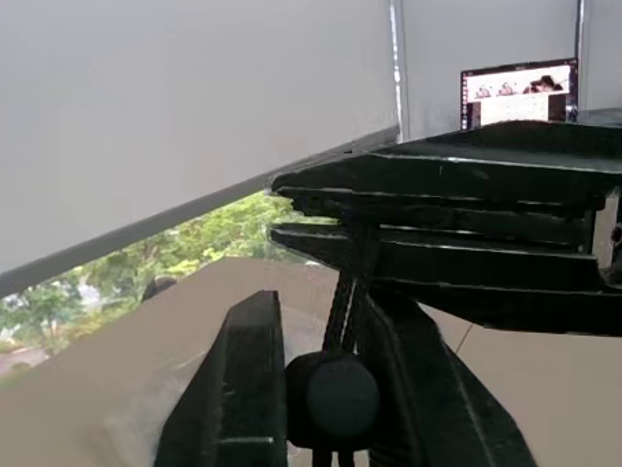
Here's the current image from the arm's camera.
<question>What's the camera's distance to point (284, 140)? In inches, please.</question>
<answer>41.3 inches</answer>
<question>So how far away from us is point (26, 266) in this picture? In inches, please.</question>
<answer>25.1 inches</answer>
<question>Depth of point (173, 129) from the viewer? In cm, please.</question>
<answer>82.5 centimeters</answer>
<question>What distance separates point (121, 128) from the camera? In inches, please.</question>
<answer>29.5 inches</answer>
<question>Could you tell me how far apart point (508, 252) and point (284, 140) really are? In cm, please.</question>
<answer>98.4 centimeters</answer>
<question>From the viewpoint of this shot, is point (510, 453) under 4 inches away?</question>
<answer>Yes</answer>
